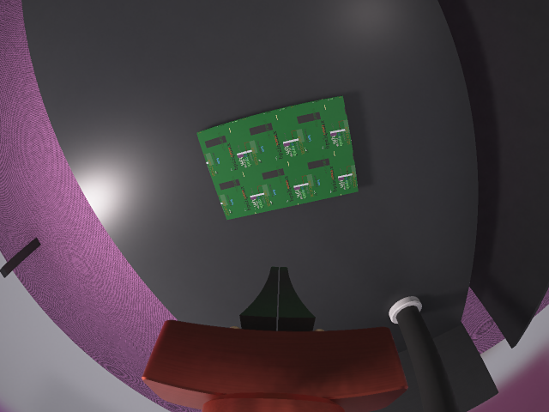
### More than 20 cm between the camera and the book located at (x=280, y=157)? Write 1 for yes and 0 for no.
1

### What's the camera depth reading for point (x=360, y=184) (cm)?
Depth: 38.9 cm.

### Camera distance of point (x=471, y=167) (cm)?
Its depth is about 36.3 cm.

